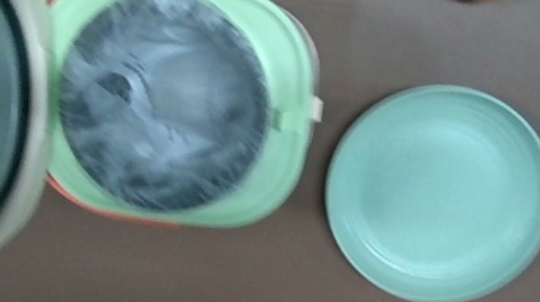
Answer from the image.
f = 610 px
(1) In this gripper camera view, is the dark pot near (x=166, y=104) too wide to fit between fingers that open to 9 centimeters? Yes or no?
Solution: Yes
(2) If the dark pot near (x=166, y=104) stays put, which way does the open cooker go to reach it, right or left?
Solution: left
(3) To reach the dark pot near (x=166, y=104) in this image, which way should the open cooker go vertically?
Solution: down
